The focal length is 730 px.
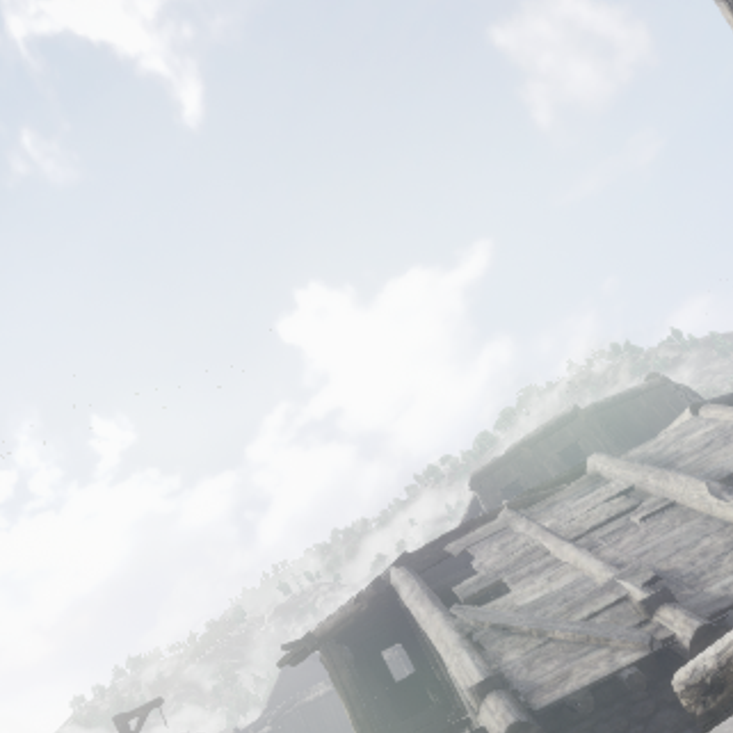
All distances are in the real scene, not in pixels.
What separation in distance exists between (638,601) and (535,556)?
3.11 m

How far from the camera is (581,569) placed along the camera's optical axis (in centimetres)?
1234

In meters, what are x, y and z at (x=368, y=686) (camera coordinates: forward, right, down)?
(18.73, -0.10, 8.38)

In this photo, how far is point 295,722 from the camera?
41.9 m

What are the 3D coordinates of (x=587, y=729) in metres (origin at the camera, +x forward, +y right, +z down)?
(9.82, 2.74, 4.75)

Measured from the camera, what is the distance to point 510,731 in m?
9.05

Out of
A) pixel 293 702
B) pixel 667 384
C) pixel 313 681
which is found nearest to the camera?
pixel 667 384

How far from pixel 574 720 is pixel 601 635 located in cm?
115

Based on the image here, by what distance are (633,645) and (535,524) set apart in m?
4.67

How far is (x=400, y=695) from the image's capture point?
20651mm

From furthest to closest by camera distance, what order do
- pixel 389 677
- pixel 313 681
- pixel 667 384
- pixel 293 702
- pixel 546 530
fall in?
1. pixel 313 681
2. pixel 293 702
3. pixel 667 384
4. pixel 389 677
5. pixel 546 530

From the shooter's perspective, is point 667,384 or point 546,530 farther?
point 667,384

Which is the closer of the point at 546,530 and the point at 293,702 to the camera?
the point at 546,530

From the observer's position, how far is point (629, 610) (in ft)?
35.0

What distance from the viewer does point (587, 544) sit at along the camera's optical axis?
43.1 feet

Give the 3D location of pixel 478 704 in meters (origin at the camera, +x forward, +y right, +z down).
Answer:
(9.91, 1.39, 4.57)

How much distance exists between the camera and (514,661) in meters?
10.6

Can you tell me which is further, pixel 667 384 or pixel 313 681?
pixel 313 681

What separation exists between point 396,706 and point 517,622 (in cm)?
1100

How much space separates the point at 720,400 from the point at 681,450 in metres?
2.16

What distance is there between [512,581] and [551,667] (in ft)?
9.42

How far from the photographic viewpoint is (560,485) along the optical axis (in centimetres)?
1586

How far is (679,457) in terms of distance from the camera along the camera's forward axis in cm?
1485
